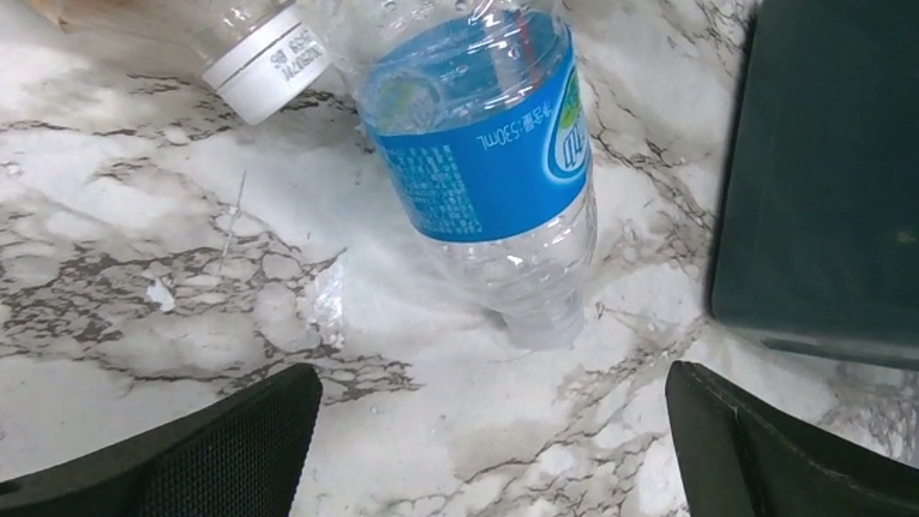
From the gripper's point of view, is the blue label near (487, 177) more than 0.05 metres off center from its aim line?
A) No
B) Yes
A) No

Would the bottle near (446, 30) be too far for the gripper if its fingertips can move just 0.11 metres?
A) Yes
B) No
B) No

